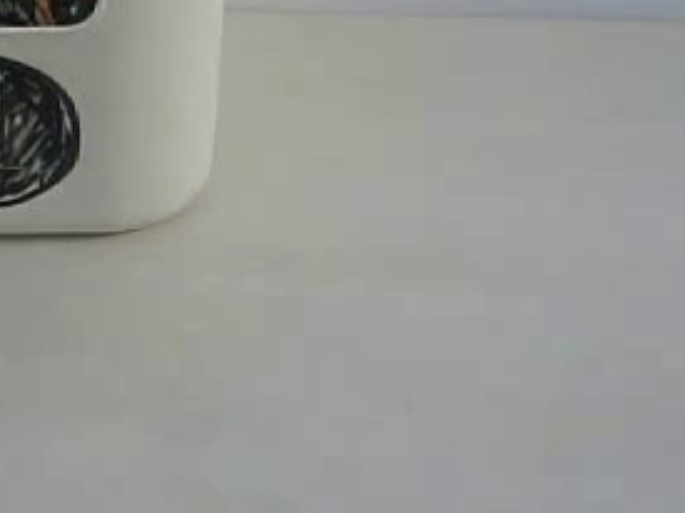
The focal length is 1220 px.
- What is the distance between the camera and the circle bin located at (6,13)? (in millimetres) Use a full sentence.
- The camera sees the circle bin located at (6,13) at a depth of 423mm.
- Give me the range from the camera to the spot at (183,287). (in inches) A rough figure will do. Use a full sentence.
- The camera is separated from the spot at (183,287) by 18in.
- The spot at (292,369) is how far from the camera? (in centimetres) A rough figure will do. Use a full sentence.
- The camera is separated from the spot at (292,369) by 42cm.
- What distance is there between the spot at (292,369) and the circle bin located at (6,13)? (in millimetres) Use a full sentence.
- The vector from the spot at (292,369) to the circle bin located at (6,13) has a length of 159mm.
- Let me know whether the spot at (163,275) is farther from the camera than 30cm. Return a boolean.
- True
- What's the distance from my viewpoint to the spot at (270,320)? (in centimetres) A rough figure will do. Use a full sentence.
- The spot at (270,320) is at a depth of 45cm.
